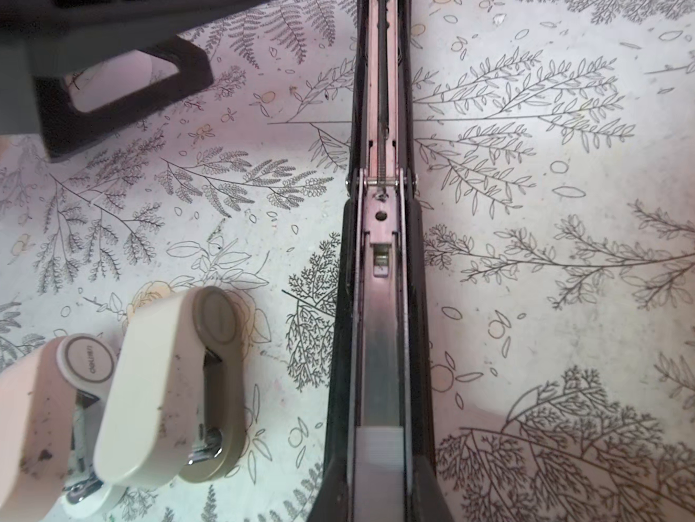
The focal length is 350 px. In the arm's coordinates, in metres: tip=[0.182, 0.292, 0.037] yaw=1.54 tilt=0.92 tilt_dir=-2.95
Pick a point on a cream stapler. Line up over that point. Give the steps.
Cream stapler: pixel (172, 428)
Where the gripper would land: (376, 478)
Gap right in the image ≈ -0.062 m
Gap up in the image ≈ 0.012 m
Image right, in the arm's axes = (cos(yaw), sin(yaw)) = (cos(1.54), sin(1.54)) = (0.031, 1.000)
Image up, in the arm's axes = (-sin(yaw), cos(yaw)) = (-1.000, 0.031)
Move = gap right * image right + gap up * image up = -0.062 * (0.031, 1.000) + 0.012 * (-1.000, 0.031) = (-0.014, -0.062) m
Target = tip + move = (0.182, 0.292) + (-0.014, -0.062) = (0.168, 0.230) m
Length of the move = sqrt((-0.014)^2 + (-0.062)^2) = 0.064 m
Lined up to begin with (within 0.02 m)? 0.064 >= 0.02, so no
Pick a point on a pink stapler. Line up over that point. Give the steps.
Pink stapler: pixel (32, 468)
Where the gripper would land: (376, 478)
Gap right in the image ≈ -0.115 m
Gap up in the image ≈ 0.001 m
Image right, in the arm's axes = (cos(yaw), sin(yaw)) = (cos(1.54), sin(1.54)) = (0.031, 1.000)
Image up, in the arm's axes = (-sin(yaw), cos(yaw)) = (-1.000, 0.031)
Move = gap right * image right + gap up * image up = -0.115 * (0.031, 1.000) + 0.001 * (-1.000, 0.031) = (-0.005, -0.115) m
Target = tip + move = (0.182, 0.292) + (-0.005, -0.115) = (0.177, 0.177) m
Length of the move = sqrt((-0.005)^2 + (-0.115)^2) = 0.115 m
Lined up to begin with (within 0.02 m)? 0.115 >= 0.02, so no
